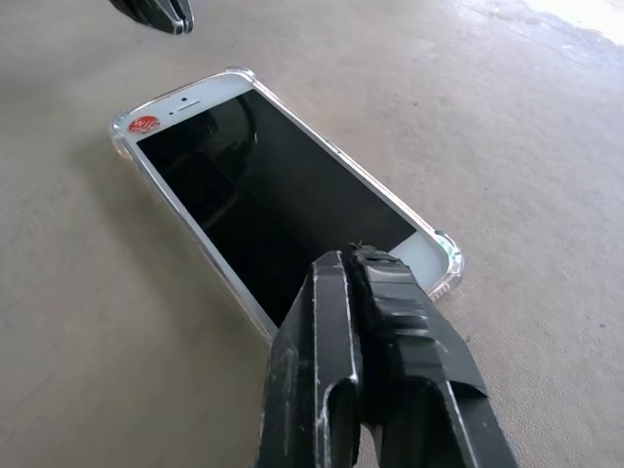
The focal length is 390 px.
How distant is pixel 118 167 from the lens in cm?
13.9

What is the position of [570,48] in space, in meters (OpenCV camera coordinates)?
(0.137, -0.096, 0.197)

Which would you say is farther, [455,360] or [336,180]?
[336,180]

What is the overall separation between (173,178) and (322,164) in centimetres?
5.2

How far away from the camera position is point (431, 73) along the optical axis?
17.9 cm

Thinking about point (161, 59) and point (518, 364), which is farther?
point (161, 59)

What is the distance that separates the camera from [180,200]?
5.02 inches

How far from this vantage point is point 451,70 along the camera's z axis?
18.1 cm

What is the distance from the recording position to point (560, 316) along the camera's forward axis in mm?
112

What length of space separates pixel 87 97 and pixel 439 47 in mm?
167

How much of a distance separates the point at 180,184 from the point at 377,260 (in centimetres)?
8.0

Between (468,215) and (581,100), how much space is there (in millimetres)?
95

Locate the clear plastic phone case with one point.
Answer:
[445,254]

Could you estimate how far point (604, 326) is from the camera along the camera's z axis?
0.11m

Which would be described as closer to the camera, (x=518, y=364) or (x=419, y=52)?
(x=518, y=364)

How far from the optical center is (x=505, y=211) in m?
0.13

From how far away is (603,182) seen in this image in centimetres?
14.3

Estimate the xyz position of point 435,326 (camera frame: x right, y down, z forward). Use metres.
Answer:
(0.022, 0.016, 0.064)
